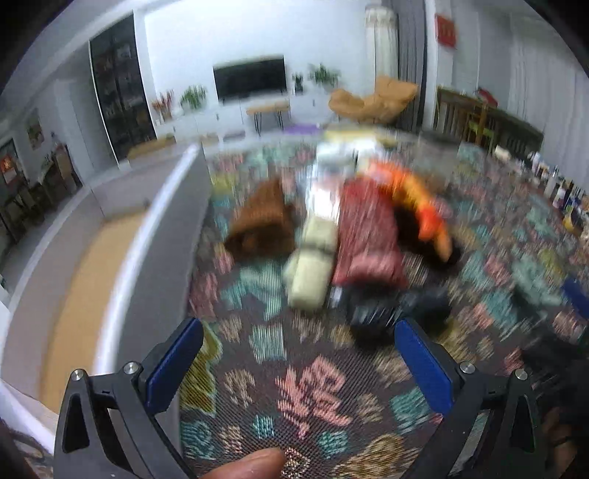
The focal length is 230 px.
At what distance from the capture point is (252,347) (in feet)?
0.633

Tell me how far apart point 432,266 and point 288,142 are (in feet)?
1.640

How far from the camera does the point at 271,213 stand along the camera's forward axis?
24.9cm

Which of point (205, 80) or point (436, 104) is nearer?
point (436, 104)

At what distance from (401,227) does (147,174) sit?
1.551 ft

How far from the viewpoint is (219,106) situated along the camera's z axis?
2250 mm

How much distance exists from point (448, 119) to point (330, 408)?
2.703m

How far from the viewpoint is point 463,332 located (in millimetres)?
178

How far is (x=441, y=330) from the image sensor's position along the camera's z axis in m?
0.185

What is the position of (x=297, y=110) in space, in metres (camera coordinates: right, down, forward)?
(0.004, -1.768, 2.403)

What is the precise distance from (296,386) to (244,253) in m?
0.171

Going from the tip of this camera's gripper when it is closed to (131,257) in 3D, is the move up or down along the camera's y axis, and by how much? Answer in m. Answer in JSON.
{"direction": "up", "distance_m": 0.032}

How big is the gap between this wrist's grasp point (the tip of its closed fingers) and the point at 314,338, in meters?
0.080

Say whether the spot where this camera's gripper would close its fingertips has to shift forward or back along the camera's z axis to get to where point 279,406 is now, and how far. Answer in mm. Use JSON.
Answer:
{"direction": "forward", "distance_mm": 23}

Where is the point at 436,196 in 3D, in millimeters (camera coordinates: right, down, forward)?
(254, -105, 352)

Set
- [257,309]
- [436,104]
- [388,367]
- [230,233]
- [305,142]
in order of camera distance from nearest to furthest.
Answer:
[388,367]
[257,309]
[230,233]
[305,142]
[436,104]

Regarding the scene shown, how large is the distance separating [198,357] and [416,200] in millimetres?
297

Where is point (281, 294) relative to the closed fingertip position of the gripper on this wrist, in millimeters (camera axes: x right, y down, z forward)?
(-17, 7, 103)

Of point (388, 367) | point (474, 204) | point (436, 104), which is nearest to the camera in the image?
point (388, 367)

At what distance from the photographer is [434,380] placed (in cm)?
6.3

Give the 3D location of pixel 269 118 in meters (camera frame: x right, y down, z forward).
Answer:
(-0.337, -1.623, 2.368)

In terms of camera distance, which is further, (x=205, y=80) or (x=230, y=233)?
(x=205, y=80)

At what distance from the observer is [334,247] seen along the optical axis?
9.10 inches

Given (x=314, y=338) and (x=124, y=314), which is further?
(x=314, y=338)

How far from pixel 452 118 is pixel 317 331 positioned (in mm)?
2643

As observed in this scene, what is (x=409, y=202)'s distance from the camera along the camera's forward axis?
25.9cm

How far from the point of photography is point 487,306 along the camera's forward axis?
0.632 feet
